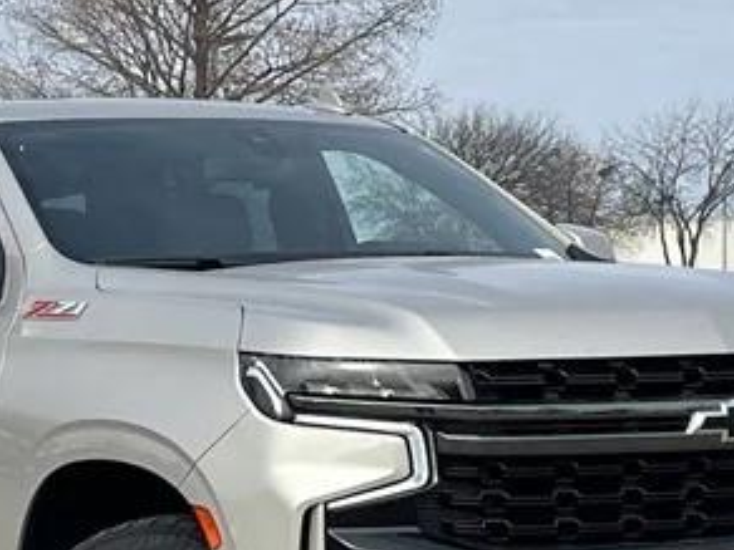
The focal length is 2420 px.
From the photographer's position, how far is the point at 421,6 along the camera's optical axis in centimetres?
3991

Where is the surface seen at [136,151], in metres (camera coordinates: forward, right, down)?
(6.69, -0.64, -0.34)

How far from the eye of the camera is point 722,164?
2721 inches

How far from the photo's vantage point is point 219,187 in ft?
21.8

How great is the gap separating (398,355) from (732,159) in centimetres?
6455

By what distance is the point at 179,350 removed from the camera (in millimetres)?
5545

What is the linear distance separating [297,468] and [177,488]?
383 mm

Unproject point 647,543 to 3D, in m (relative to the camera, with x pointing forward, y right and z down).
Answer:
(5.38, 0.62, 0.60)

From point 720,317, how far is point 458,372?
721mm

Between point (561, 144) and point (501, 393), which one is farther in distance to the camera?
point (561, 144)

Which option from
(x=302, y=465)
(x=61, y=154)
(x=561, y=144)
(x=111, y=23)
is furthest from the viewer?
(x=561, y=144)

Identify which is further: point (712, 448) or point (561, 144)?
point (561, 144)

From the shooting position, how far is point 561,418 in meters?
5.26

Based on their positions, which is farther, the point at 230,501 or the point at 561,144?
the point at 561,144

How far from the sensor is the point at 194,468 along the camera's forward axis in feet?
17.6

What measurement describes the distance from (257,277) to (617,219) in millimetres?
60145

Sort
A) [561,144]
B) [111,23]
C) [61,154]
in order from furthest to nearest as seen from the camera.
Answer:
[561,144], [111,23], [61,154]

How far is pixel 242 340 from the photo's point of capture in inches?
213

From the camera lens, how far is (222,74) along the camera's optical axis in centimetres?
3910

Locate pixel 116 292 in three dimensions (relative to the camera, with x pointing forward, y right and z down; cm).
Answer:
(587, -61, 4)

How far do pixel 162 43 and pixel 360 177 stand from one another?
32412 millimetres

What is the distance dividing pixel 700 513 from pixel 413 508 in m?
0.72

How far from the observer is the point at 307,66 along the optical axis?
129 feet
